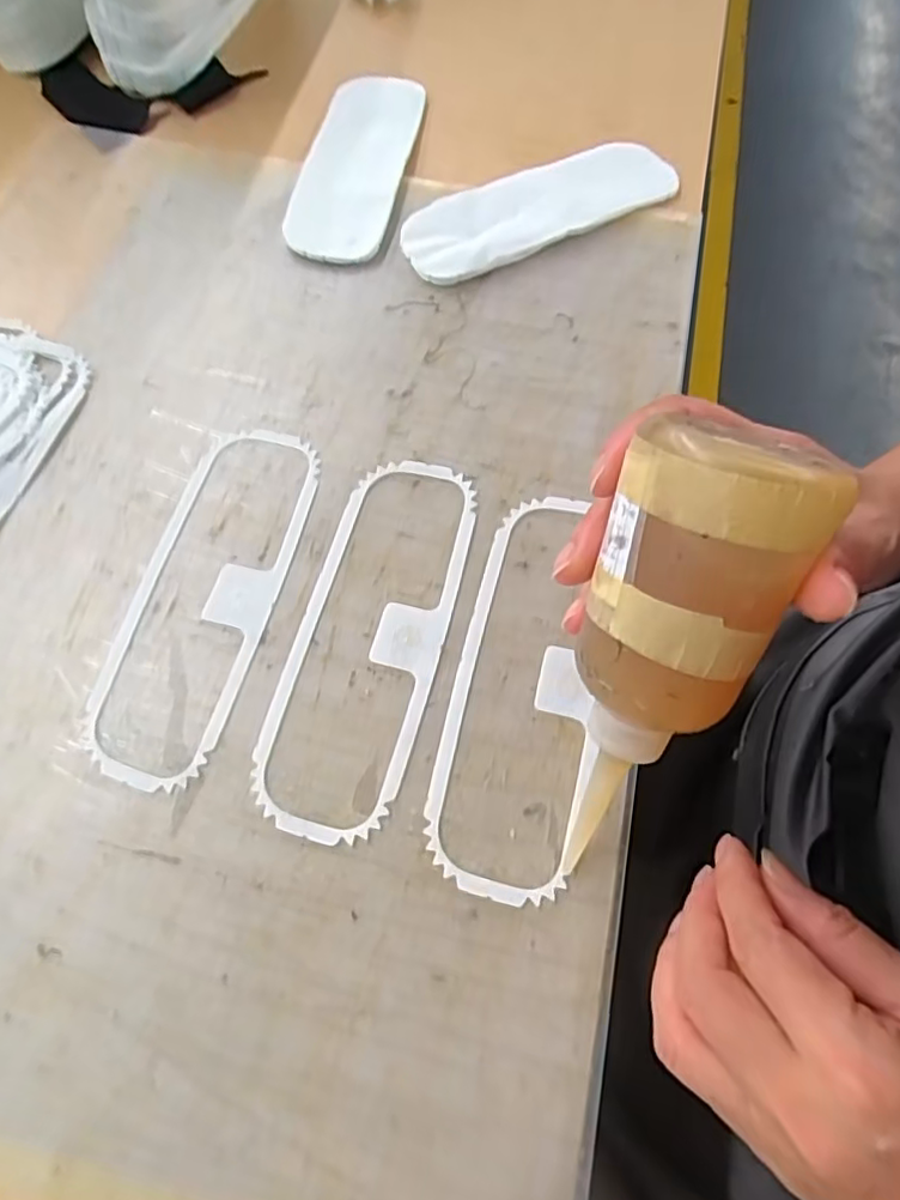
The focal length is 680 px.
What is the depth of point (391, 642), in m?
0.326
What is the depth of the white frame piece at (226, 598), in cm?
33.7
